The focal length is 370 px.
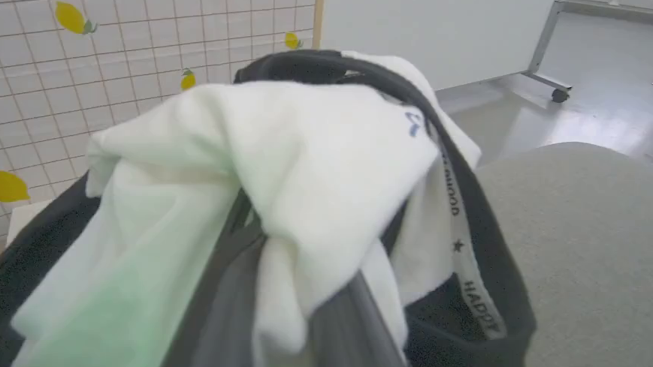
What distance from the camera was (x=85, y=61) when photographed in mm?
576

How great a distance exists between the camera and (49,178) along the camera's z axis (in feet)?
2.174

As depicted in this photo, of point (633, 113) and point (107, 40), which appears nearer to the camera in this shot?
point (107, 40)

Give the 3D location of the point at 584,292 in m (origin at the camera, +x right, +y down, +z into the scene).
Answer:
(0.253, 0.107, 0.410)

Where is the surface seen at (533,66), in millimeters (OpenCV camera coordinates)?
(864, -498, 1657)

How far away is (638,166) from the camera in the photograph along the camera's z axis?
25.06 inches

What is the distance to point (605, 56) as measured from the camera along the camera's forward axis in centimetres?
198.6

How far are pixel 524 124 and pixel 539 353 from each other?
1.223m

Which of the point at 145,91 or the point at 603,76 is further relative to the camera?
the point at 603,76

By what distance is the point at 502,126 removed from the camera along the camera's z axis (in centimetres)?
137.4

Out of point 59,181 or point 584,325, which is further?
point 59,181

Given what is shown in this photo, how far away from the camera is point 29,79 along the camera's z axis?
54.2 centimetres

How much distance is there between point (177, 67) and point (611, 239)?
2.323ft

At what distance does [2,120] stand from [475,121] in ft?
4.494

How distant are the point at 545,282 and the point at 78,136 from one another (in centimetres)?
75.6

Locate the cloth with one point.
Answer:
[297,150]

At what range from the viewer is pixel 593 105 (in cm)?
155.0

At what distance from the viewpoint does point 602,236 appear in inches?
18.98
